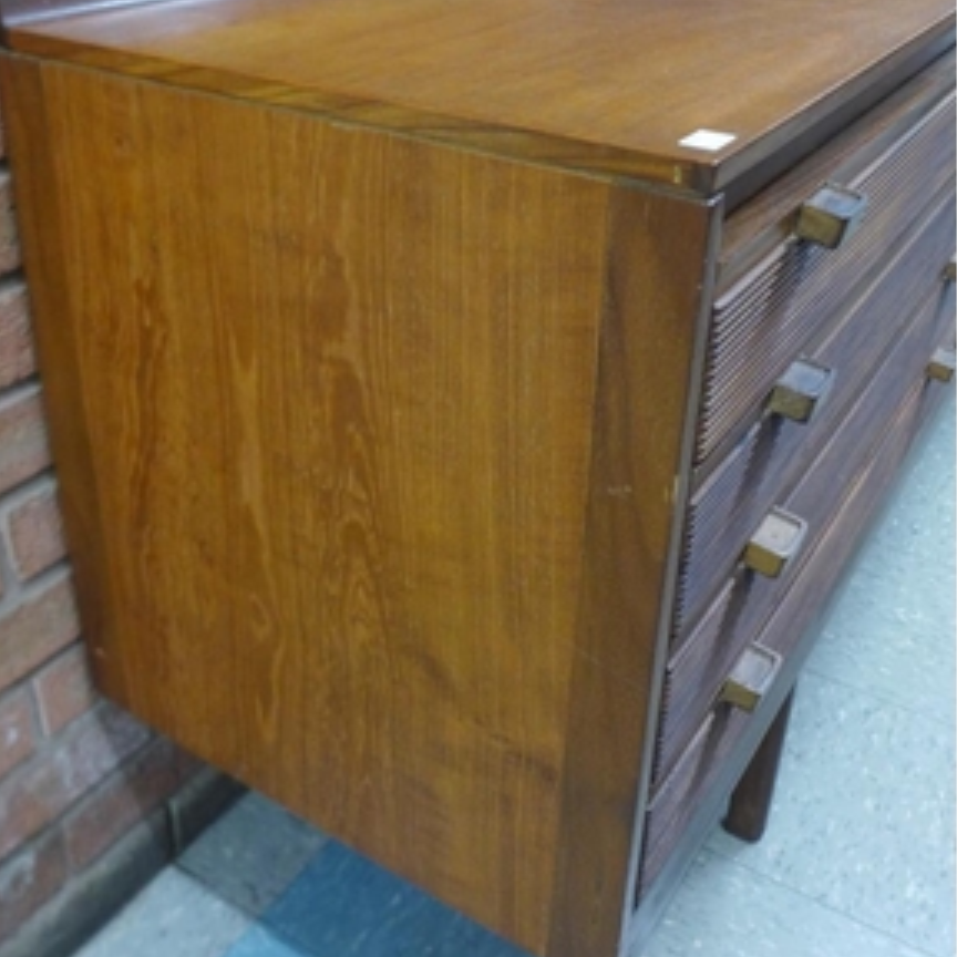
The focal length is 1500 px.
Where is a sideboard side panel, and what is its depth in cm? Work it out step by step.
Location: (337, 463)
Edges: (211, 98), (516, 942)
Size in the image = sqrt((516 - 211)^2 + (942 - 98)^2) = 897 px
Real size ≈ 55.8 cm
Depth = focal length * real size / size in the image = 1500 * 55.8 / 897 = 93.3 cm
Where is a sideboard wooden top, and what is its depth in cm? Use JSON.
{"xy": [553, 18], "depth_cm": 101.0}
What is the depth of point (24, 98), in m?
0.971
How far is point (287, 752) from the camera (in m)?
1.077
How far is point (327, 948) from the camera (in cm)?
123.5
